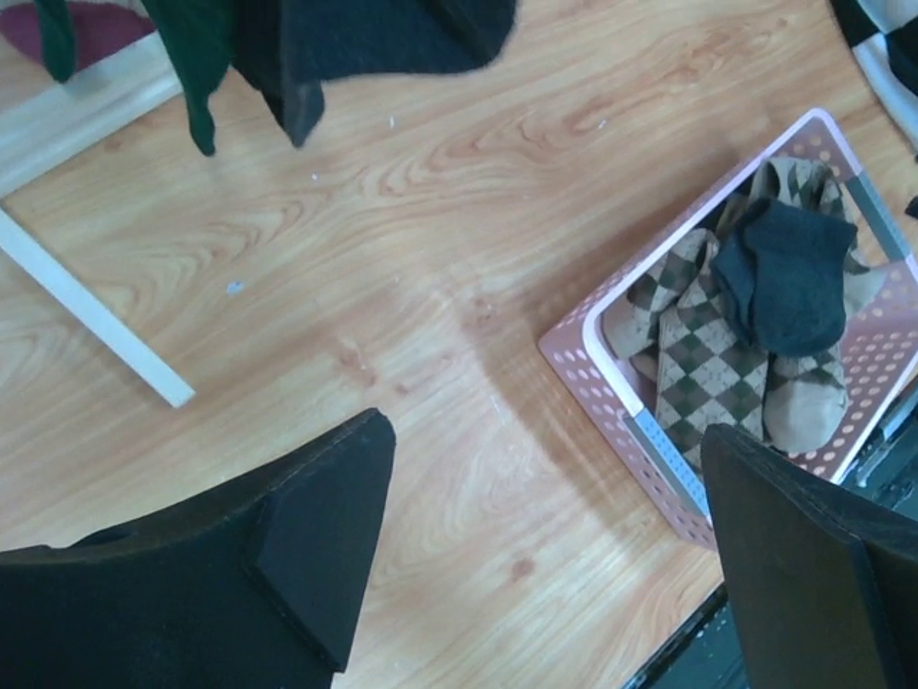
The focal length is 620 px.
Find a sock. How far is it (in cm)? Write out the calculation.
Location: (799, 243)
Opposite edges: (785, 355), (801, 210)
Size in pixels = sqrt((801 - 785)**2 + (355 - 210)**2) = 146 px
Physical size ~ 10.2 cm
Depth = focal length * physical size / size in pixels = 620 * 10.2 / 146 = 43.3 cm
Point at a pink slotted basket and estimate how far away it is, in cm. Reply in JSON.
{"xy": [891, 329], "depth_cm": 53.2}
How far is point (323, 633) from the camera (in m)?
0.10
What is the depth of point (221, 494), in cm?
9.5
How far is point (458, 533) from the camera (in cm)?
39.0
